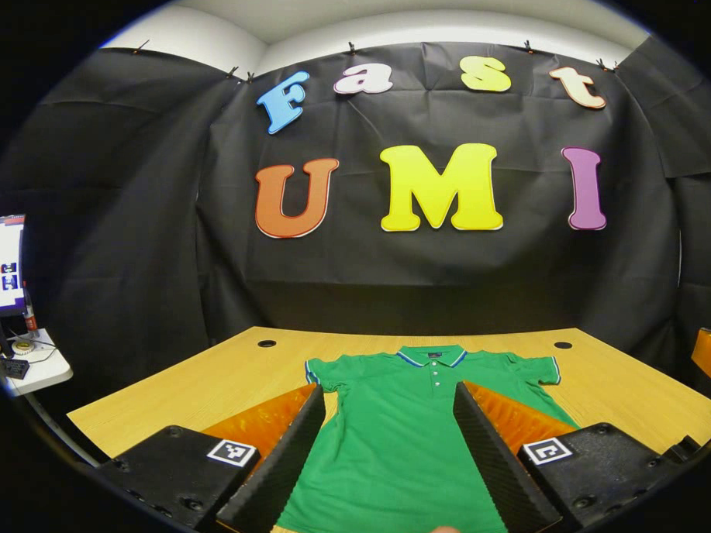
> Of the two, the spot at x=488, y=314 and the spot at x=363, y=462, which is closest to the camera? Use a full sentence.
Comparing how far the spot at x=488, y=314 and the spot at x=363, y=462 are from the camera, the nearer is the spot at x=363, y=462.
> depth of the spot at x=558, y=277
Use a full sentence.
Looking through the camera, the spot at x=558, y=277 is about 52 centimeters away.
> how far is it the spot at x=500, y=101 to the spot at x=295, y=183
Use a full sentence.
From the spot at x=500, y=101 to the spot at x=295, y=183 it is 72 centimeters.
